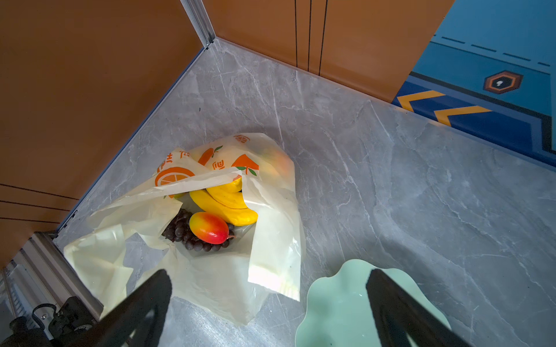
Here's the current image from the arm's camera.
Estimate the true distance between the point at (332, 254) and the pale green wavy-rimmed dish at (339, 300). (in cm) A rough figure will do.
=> Somewhere around 7 cm.
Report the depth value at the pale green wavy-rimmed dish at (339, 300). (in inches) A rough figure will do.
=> 14 in, roughly.
